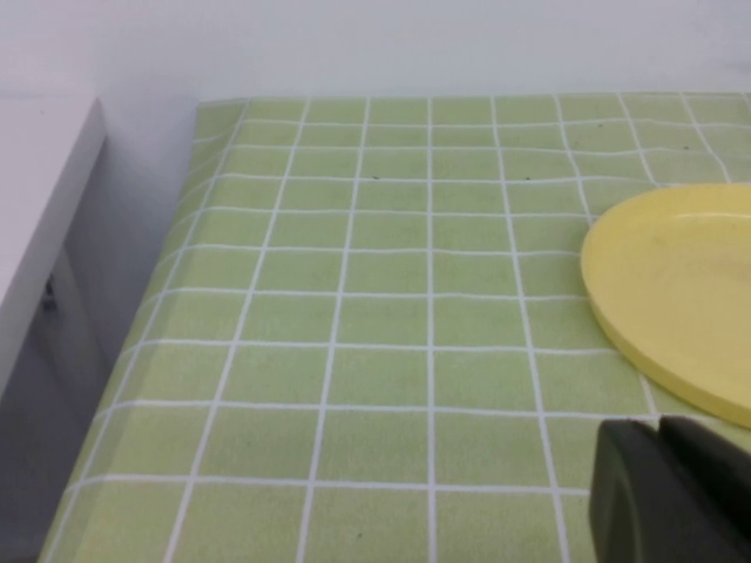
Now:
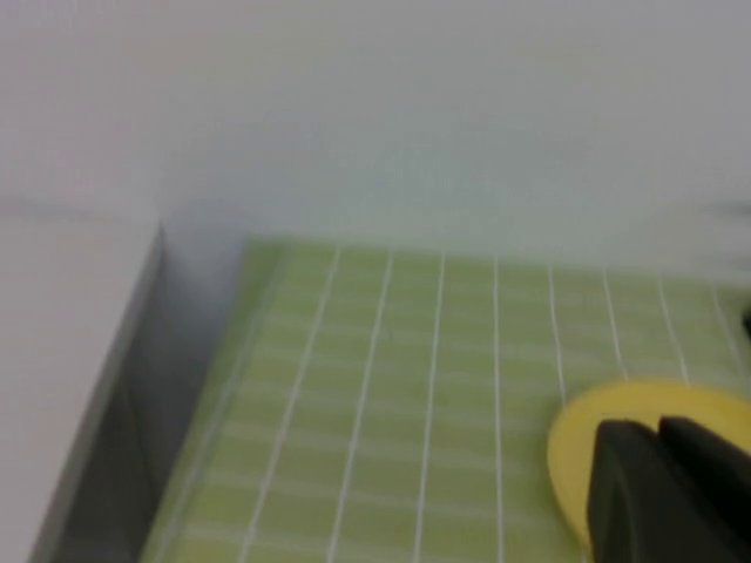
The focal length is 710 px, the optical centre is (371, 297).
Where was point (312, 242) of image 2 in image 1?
[274, 99]
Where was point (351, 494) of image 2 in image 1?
[344, 341]
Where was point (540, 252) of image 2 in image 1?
[541, 80]
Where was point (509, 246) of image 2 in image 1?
[505, 77]
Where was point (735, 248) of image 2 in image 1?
out of view
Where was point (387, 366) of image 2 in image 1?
[375, 209]
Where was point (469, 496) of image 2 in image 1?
[490, 329]
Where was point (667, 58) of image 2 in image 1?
out of view
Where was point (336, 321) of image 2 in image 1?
[309, 172]
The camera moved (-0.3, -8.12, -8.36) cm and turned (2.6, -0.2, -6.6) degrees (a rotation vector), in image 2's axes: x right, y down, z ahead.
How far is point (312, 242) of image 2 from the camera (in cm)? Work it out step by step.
Match in image 1: (274, 99)
Lens distortion: small
With the camera's turn undone = (274, 99) rotated by (-2.6, 0.2, 6.6) degrees = (299, 124)
Parallax in y = 124 - 242 = -118 px
Pixels from centre = 124 - 297 = -173 px
Depth = (focal length * move down - pixels from centre * move ahead) / parallax = (710 * (-8.12) - (-173) * (-8.36)) / (-118) = (-5765.2 - 1446.28) / (-118) = -7211.48 / (-118) = 61.1 cm
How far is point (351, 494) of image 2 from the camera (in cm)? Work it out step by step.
Match in image 1: (344, 341)
Lens distortion: small
With the camera's turn undone = (344, 341) rotated by (-2.6, 0.2, 6.6) degrees = (340, 370)
Parallax in y = 370 - 494 = -124 px
Pixels from centre = 370 - 297 = 73 px
Depth = (focal length * move down - pixels from centre * move ahead) / parallax = (710 * (-8.12) - 73 * (-8.36)) / (-124) = (-5765.2 - (-610.28)) / (-124) = -5154.92 / (-124) = 41.6 cm
